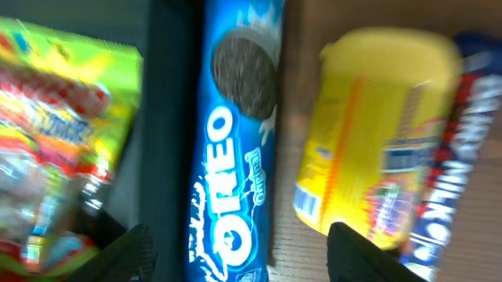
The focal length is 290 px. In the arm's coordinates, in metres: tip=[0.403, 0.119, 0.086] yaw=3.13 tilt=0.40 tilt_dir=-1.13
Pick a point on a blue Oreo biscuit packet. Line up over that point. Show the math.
Blue Oreo biscuit packet: at (234, 151)
Going straight down, the gripper lands at: (258, 196)
Offset right in the image ≈ -0.012 m
Offset up in the image ≈ 0.025 m
Image right, in the arm's axes = (cos(yaw), sin(yaw)) = (cos(3.13), sin(3.13)) = (-1.000, 0.012)
Image up, in the arm's axes = (-sin(yaw), cos(yaw)) = (-0.012, -1.000)
Move = offset right × image right + offset up × image up = -0.012 × (-1.000, 0.012) + 0.025 × (-0.012, -1.000) = (0.012, -0.025) m
Target = tip + move = (0.403, 0.119) + (0.012, -0.025) = (0.415, 0.094) m
Length of the move = √(0.012² + (-0.025)²) = 0.028 m
Lined up to begin with (within 0.02 m)? 0.028 ≥ 0.02, so no
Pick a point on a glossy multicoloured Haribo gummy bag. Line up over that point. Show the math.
Glossy multicoloured Haribo gummy bag: at (50, 82)
Going straight down, the gripper lands at: (258, 196)
Offset right in the image ≈ -0.148 m
Offset up in the image ≈ 0.067 m
Image right, in the arm's axes = (cos(yaw), sin(yaw)) = (cos(3.13), sin(3.13)) = (-1.000, 0.012)
Image up, in the arm's axes = (-sin(yaw), cos(yaw)) = (-0.012, -1.000)
Move = offset right × image right + offset up × image up = -0.148 × (-1.000, 0.012) + 0.067 × (-0.012, -1.000) = (0.147, -0.069) m
Target = tip + move = (0.403, 0.119) + (0.147, -0.069) = (0.550, 0.050) m
Length of the move = √(0.147² + (-0.069)²) = 0.162 m
Lined up to begin with (within 0.02 m)? 0.162 ≥ 0.02, so no
